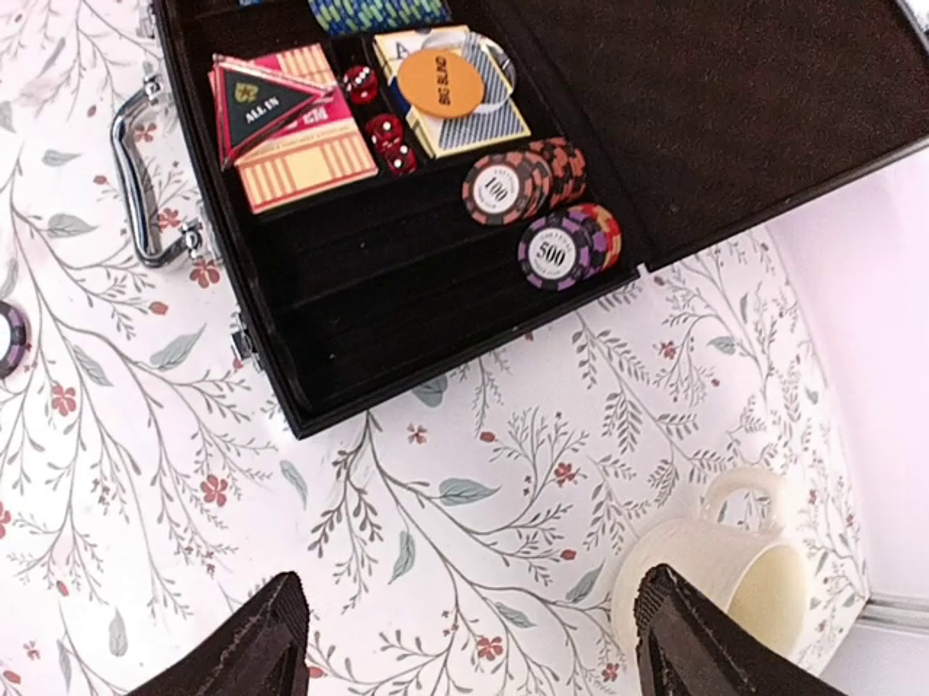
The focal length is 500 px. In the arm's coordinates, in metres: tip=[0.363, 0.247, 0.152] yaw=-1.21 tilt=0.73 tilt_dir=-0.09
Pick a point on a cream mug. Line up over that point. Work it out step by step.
Cream mug: at (762, 572)
Going straight down, the gripper lands at: (364, 513)
Error right in the image ~ 0.213 m
Error up in the image ~ -0.055 m
Image right, in the arm's axes = (cos(yaw), sin(yaw)) = (cos(-1.21), sin(-1.21)) = (0.353, -0.936)
Image up, in the arm's axes = (-sin(yaw), cos(yaw)) = (0.936, 0.353)
Move = error right * image right + error up * image up = 0.213 * (0.353, -0.936) + (-0.055) * (0.936, 0.353) = (0.024, -0.219) m
New position = tip + move = (0.363, 0.247) + (0.024, -0.219) = (0.387, 0.028) m
Distance to move = sqrt(0.024**2 + (-0.219)**2) = 0.220 m
Lined up before moving (within 0.02 m)? 0.220 >= 0.02, so no
